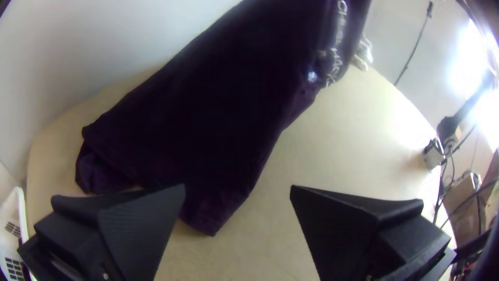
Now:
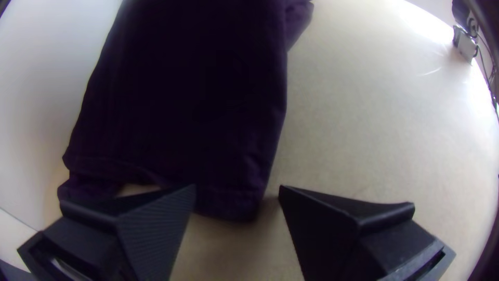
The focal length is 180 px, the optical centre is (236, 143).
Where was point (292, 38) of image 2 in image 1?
[291, 119]
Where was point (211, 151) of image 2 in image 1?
[223, 184]
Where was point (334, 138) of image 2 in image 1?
[288, 197]
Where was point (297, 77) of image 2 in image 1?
[282, 152]
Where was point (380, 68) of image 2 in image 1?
[338, 162]
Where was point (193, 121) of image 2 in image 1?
[217, 163]
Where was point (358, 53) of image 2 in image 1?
[329, 146]
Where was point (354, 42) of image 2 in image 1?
[331, 136]
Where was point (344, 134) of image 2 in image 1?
hidden
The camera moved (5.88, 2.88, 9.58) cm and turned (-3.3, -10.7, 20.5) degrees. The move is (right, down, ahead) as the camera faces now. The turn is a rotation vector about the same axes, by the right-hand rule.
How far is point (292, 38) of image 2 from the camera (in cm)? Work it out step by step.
In image 1: (291, 119)
Lens distortion: too large to triangulate
Depth ≈ 18.7 cm
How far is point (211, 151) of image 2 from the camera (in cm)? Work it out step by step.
In image 1: (223, 184)
Lens distortion: small
Corrected for the turn = (223, 184) rotated by (3.3, 10.7, -20.5) degrees = (269, 170)
Disparity in x = 269 - 211 = 58 px
Pixels from centre = 269 - 236 = 33 px
Depth = (focal length * move right - pixels from centre * move ahead) / disparity = (180 * 5.88 - 33 * 9.58) / 58 = (1058.4 - 316.14) / 58 = 742.26 / 58 = 12.8 cm
